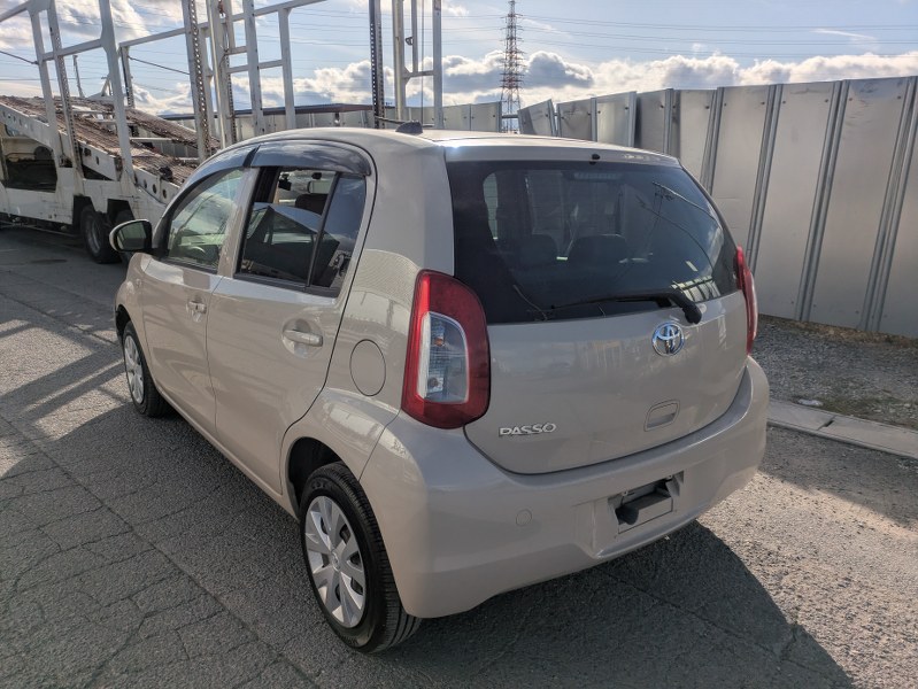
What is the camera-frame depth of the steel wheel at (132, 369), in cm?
379.4
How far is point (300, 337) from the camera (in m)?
1.749
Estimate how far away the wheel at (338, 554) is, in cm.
191.8
